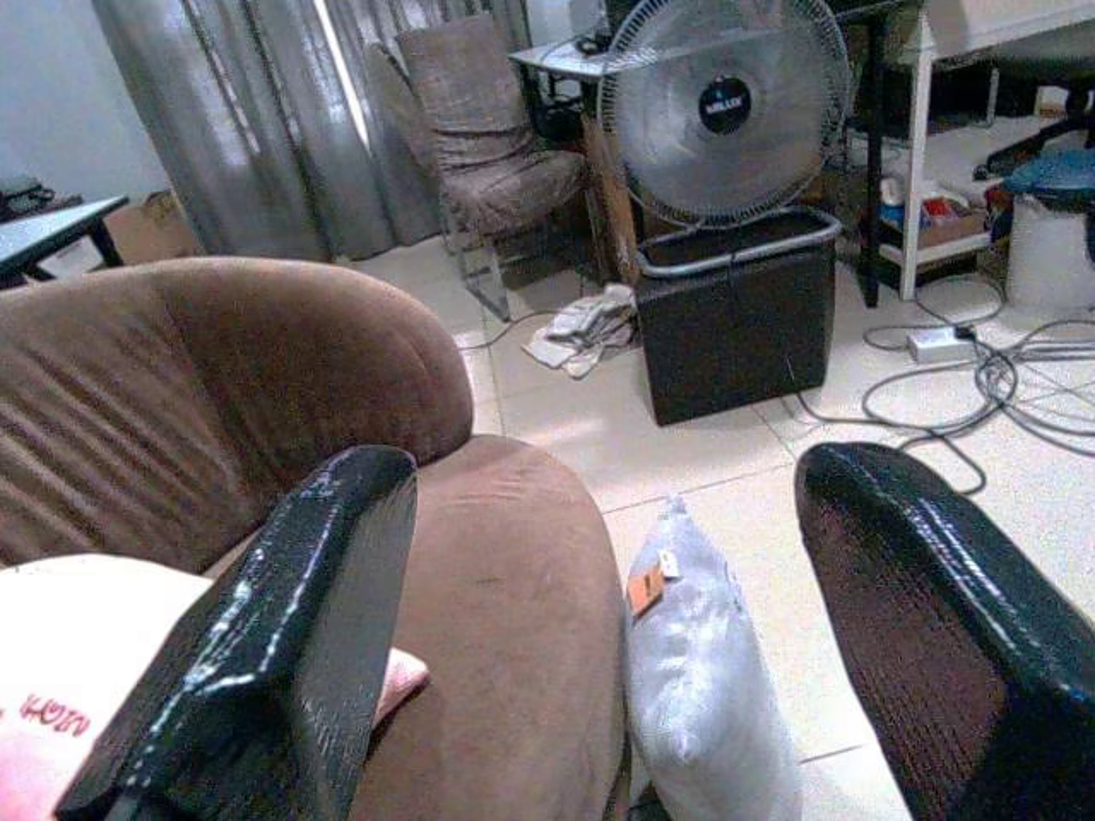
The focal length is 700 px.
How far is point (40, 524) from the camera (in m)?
0.694
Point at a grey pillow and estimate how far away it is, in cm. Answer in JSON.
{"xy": [707, 685], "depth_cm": 55.0}
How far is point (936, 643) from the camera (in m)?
0.067
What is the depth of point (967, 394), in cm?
131.5
